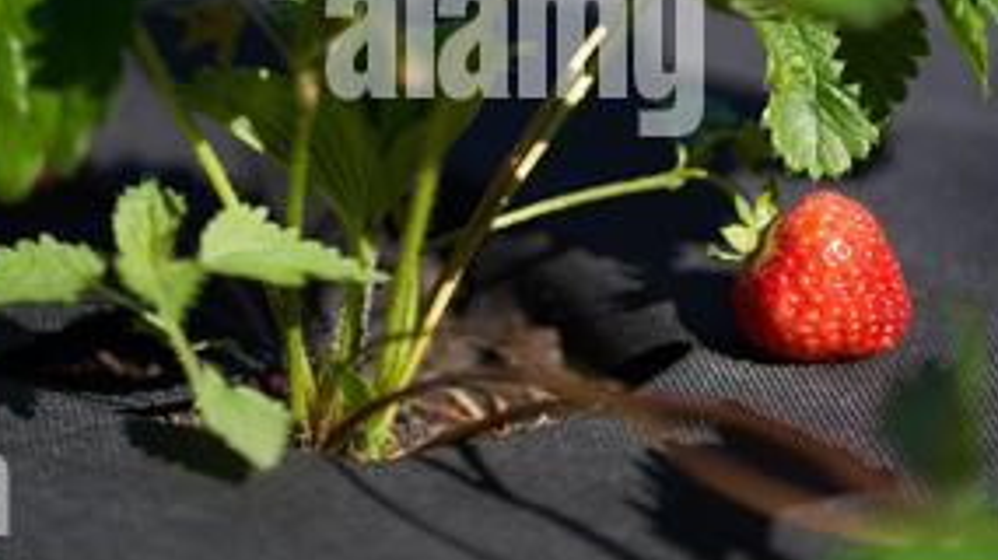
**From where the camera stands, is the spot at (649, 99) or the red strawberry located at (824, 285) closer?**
The red strawberry located at (824, 285)

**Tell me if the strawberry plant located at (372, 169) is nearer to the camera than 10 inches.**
No

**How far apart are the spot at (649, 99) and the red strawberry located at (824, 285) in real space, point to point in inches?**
Roughly 4.3 inches

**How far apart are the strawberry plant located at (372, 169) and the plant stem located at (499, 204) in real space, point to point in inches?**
Roughly 1.0 inches

